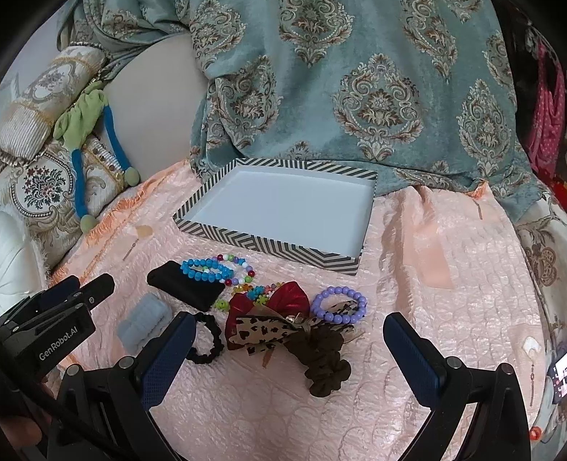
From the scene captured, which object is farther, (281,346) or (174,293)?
(174,293)

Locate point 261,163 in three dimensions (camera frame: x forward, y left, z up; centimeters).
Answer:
(49.5, 5.0, 15.4)

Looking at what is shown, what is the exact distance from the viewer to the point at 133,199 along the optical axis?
0.545m

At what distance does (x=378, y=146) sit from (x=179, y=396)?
0.554m

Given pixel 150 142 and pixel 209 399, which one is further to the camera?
pixel 150 142

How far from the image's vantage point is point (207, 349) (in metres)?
0.216

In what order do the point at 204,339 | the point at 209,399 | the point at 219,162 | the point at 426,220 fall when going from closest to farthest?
the point at 209,399 < the point at 204,339 < the point at 426,220 < the point at 219,162

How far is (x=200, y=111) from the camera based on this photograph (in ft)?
1.615

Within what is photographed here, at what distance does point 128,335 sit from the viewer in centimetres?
19.9

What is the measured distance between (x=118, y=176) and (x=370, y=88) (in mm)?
850

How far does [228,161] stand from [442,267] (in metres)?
0.517

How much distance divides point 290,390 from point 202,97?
0.630 m

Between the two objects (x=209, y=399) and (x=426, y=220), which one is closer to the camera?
(x=209, y=399)

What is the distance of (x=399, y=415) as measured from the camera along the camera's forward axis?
0.132 meters

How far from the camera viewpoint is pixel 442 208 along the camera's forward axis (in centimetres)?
33.5

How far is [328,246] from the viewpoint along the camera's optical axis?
0.317 meters

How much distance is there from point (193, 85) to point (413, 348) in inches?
27.69

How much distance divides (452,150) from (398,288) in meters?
0.392

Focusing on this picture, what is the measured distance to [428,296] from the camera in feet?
0.754

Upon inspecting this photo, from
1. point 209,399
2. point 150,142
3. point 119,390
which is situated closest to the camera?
point 119,390

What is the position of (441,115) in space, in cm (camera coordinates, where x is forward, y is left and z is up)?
(33.9, -33.3, 25.6)

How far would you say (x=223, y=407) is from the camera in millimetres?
164

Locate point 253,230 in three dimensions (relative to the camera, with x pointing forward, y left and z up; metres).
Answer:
(0.365, 0.050, 0.000)
